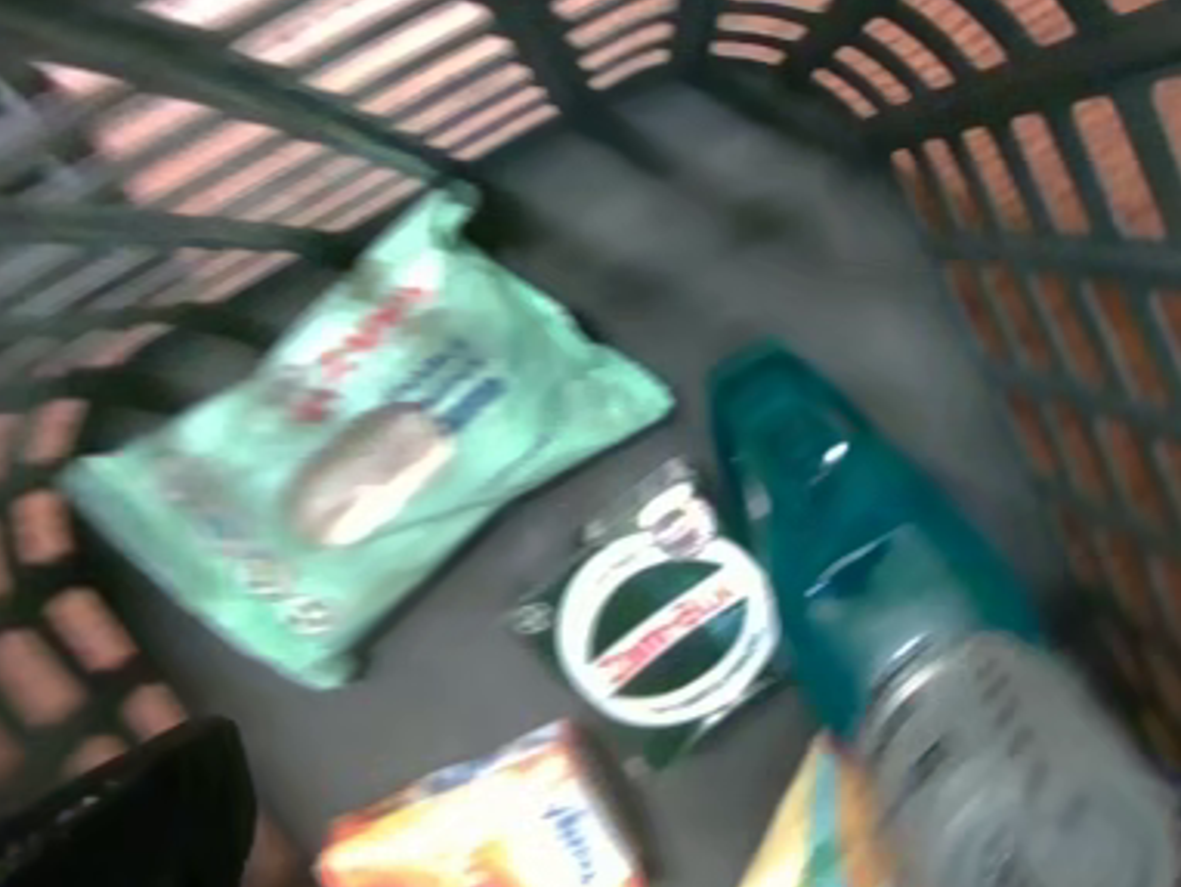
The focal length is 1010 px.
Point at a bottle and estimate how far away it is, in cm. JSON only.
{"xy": [1037, 836], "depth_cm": 11.1}
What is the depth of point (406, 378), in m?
0.236
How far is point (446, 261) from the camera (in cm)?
23.5
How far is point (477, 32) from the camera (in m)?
0.150
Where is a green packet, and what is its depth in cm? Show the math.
Location: (431, 394)
Edge pixels: (179, 598), (542, 296)
Apparent size = √((542 − 179)² + (598 − 296)²) = 472 px
Physical size ≈ 11.5 cm
Distance from the camera = focal length × physical size ÷ apparent size = 1010 × 11.5 ÷ 472 = 24.6 cm
